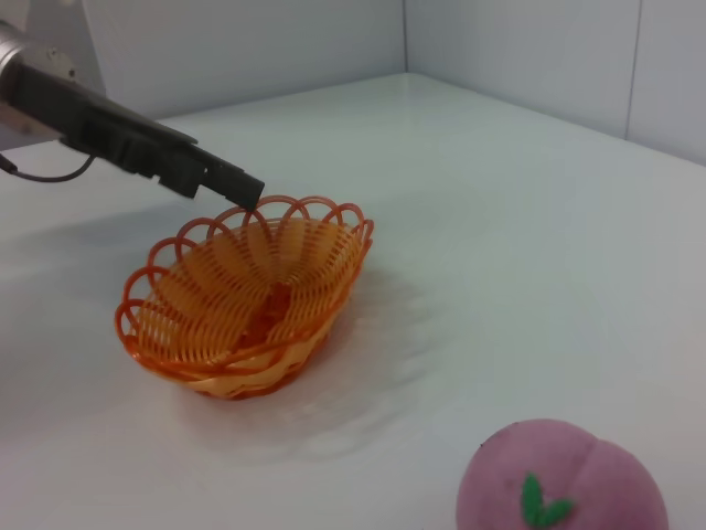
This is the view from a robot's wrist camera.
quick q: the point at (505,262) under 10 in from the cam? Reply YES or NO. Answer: NO
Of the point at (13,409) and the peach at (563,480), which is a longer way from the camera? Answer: the point at (13,409)
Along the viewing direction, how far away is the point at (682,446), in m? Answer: 0.279 m
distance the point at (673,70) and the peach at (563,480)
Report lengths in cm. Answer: 46.4 cm
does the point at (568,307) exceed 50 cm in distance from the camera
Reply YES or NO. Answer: NO
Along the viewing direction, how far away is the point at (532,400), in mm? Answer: 312 mm
